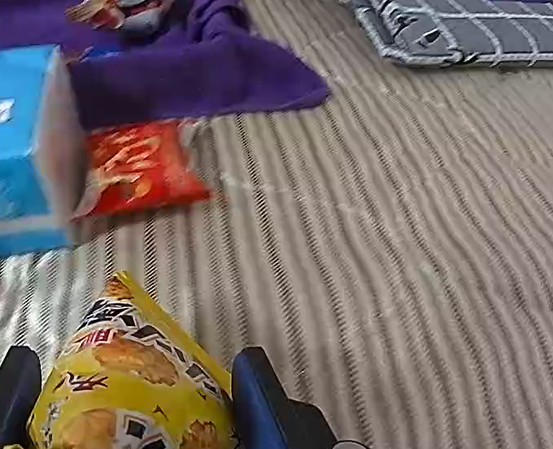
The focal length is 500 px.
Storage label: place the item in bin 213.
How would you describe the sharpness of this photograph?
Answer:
The photograph is somewhat soft and blurry, with little fine detail.
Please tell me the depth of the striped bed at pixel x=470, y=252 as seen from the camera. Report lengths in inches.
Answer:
8.0
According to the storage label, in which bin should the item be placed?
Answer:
The item should be placed in bin 213.
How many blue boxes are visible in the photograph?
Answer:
One
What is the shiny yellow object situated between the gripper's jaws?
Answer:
A snack bag
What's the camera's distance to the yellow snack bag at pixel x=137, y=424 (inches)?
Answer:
3.4
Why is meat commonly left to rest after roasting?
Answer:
Resting allows the juices to redistribute, so that the meat remains moist when it is carved.
